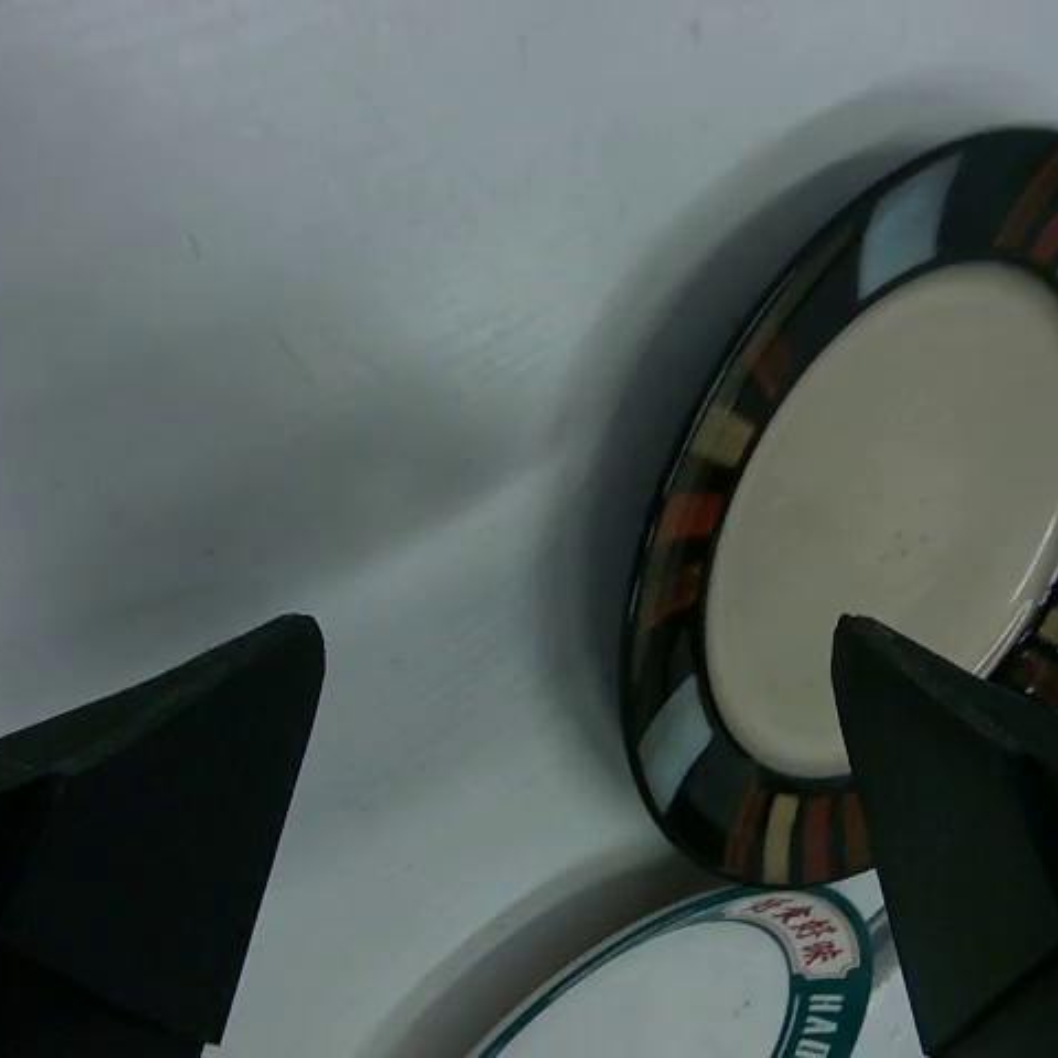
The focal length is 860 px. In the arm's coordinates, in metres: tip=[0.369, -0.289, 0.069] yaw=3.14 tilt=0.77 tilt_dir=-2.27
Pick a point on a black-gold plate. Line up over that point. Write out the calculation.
Black-gold plate: pixel (1034, 199)
Spot straight below the gripper: (471, 560)
Offset right in the picture ≈ 0.143 m
Offset up in the picture ≈ 0.075 m
Picture right, in the arm's axes = (cos(yaw), sin(yaw)) = (cos(3.14), sin(3.14)) = (-1.000, 0.002)
Picture up, in the arm's axes = (-sin(yaw), cos(yaw)) = (-0.002, -1.000)
Move = offset right · picture right + offset up · picture up = 0.143 · (-1.000, 0.002) + 0.075 · (-0.002, -1.000) = (-0.143, -0.075) m
Target = tip + move = (0.369, -0.289) + (-0.143, -0.075) = (0.226, -0.364) m
Distance to move = √((-0.143)² + (-0.075)²) = 0.161 m
Lined up to begin with (within 0.02 m)? 0.161 ≥ 0.02, so no
